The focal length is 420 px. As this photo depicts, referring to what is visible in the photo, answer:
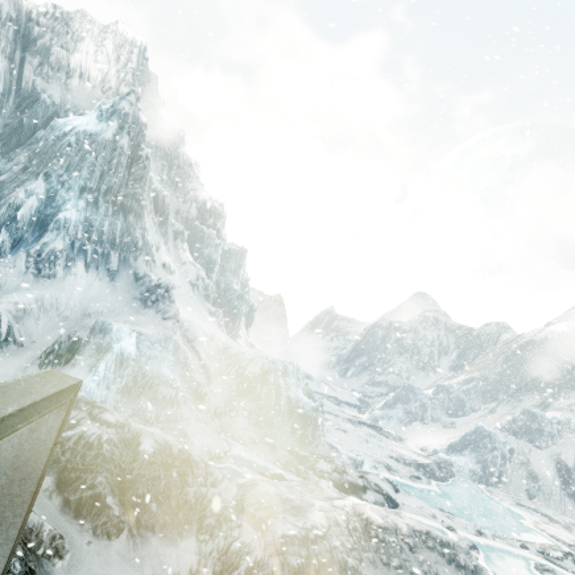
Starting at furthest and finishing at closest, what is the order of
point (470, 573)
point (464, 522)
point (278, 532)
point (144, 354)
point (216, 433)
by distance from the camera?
point (464, 522)
point (216, 433)
point (144, 354)
point (470, 573)
point (278, 532)

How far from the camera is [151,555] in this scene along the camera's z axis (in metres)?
9.16

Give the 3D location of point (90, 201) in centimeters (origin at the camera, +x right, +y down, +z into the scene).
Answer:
(-1282, -541, 2762)

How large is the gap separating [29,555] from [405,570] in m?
12.9

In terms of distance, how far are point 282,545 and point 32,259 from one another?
21.2m

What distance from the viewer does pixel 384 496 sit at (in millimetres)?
23424

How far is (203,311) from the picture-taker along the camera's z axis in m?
36.1

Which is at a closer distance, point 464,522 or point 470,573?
point 470,573

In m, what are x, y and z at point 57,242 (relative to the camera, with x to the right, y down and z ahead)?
(-13.81, -2.58, 25.15)

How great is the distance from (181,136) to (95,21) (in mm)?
12374

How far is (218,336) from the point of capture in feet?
102

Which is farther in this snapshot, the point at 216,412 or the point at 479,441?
the point at 479,441

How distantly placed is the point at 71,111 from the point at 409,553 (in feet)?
125

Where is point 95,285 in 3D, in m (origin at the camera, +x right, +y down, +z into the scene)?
(-12.03, 0.01, 26.05)

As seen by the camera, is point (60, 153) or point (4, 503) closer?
point (4, 503)

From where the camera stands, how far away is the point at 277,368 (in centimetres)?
2935

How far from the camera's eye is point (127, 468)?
10.6 metres

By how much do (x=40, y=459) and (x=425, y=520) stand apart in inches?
1058

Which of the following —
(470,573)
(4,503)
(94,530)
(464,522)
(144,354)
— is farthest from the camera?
(464,522)

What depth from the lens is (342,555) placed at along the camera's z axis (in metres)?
13.1

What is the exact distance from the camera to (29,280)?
77.2 ft

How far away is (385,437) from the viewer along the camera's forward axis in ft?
157

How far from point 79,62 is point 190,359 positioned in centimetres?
3006
